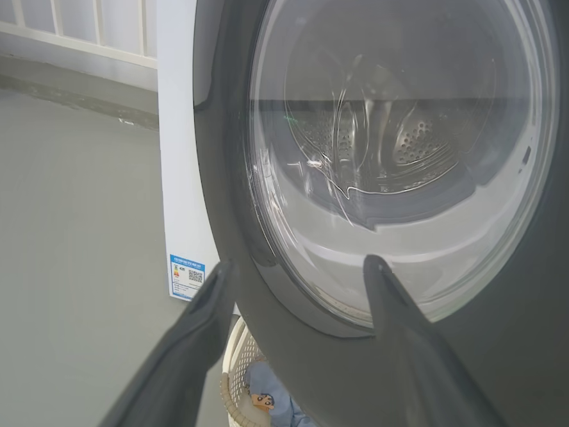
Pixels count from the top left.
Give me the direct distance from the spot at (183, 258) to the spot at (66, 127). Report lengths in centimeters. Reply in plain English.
In the real scene, the spot at (183, 258) and the spot at (66, 127) are separated by 90.5 centimeters, point to point.
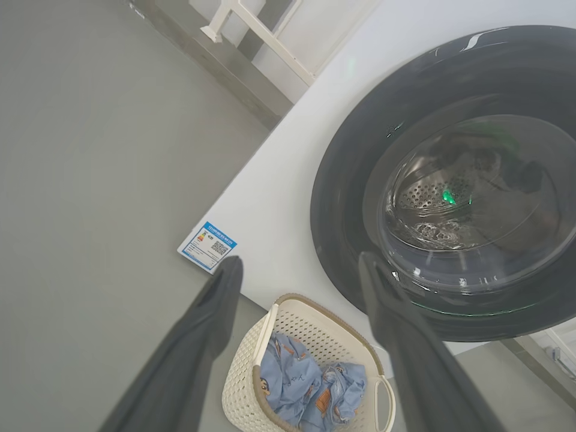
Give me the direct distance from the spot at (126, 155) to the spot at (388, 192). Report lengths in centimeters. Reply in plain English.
In the real scene, the spot at (126, 155) and the spot at (388, 192) are separated by 54.7 centimeters, point to point.
